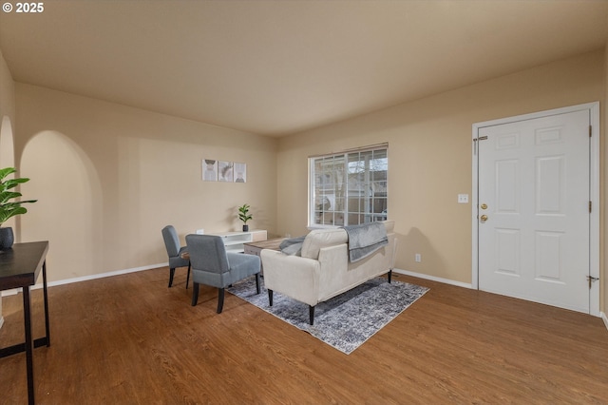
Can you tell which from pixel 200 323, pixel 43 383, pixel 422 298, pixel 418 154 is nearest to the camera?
pixel 43 383

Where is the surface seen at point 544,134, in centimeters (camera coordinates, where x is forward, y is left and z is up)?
(276, -267, 75)

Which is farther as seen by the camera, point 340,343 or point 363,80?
point 363,80

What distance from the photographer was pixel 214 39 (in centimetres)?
230

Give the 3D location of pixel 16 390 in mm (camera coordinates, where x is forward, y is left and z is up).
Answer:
(1549, 1791, -1170)

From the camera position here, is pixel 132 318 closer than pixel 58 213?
Yes

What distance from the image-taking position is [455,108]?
3379mm

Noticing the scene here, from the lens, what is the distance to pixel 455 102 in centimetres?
338

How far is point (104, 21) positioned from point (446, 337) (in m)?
3.93

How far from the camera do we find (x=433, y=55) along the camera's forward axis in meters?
2.57

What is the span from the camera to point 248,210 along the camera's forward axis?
555cm

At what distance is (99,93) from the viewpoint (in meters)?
3.50

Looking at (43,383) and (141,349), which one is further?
(141,349)

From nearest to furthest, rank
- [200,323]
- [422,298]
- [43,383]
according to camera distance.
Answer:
1. [43,383]
2. [200,323]
3. [422,298]

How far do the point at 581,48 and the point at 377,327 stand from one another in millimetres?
3399

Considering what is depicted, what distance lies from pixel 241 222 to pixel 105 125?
2880mm

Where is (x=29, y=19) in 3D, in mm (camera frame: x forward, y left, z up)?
(2062, 2275, 1518)

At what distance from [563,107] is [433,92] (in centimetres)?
137

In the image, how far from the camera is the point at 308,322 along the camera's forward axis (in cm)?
238

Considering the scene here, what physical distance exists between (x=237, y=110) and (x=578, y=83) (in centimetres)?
430

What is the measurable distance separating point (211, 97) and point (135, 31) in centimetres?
143

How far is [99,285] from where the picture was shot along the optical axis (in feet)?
11.2

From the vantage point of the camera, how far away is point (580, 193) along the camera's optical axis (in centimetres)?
257
